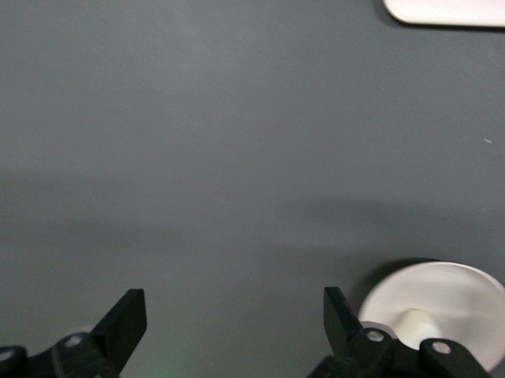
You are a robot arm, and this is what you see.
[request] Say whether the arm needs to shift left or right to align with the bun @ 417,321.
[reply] right
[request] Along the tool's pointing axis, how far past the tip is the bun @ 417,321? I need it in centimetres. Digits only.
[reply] 24.4
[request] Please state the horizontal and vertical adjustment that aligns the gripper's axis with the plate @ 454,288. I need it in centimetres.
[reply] 28.3 to the right, 9.1 down
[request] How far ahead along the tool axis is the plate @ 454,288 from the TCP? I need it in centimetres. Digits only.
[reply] 24.4
